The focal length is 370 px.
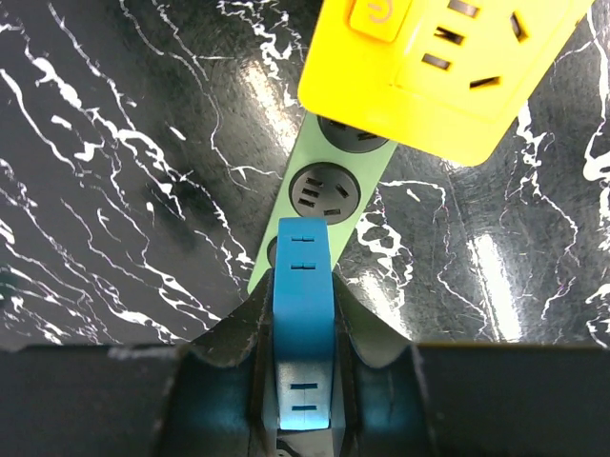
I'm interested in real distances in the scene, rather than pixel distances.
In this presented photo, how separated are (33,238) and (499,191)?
0.319 meters

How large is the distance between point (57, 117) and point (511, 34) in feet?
0.754

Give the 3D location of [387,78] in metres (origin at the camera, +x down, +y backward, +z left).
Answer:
(-0.040, -0.097, -0.020)

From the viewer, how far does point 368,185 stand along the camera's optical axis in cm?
18.7

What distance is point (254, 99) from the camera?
19.6 centimetres

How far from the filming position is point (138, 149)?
22.0 cm

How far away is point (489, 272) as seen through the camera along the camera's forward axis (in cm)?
25.0

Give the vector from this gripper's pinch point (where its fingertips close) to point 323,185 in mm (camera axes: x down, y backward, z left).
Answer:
(-43, -37, -9)

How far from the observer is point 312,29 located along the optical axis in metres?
0.174

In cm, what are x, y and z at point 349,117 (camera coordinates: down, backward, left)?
(-3.2, -10.4, -1.1)

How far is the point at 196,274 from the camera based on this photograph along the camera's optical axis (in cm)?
27.7

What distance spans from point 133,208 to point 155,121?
67mm

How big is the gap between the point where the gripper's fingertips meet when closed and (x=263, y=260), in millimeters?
77

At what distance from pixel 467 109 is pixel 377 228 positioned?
14.0 cm

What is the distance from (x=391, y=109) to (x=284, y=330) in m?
0.067

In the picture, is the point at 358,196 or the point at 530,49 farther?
the point at 358,196

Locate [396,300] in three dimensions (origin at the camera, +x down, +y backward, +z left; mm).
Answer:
(50, -273, -65)

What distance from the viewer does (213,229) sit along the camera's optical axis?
25.0 cm

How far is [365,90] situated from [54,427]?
3.71 inches

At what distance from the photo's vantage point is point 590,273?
24.3cm

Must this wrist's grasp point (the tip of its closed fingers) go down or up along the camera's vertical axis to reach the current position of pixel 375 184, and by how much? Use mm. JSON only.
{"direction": "up", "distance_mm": 44}

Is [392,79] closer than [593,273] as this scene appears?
Yes

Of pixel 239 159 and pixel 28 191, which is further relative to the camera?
pixel 28 191

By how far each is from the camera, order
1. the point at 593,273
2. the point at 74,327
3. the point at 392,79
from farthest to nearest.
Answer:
the point at 74,327
the point at 593,273
the point at 392,79

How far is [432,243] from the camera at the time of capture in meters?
0.240

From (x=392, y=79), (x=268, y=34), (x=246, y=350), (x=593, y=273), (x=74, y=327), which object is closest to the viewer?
(x=246, y=350)

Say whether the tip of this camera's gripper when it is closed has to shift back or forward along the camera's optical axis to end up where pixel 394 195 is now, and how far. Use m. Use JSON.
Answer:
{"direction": "forward", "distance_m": 0.073}
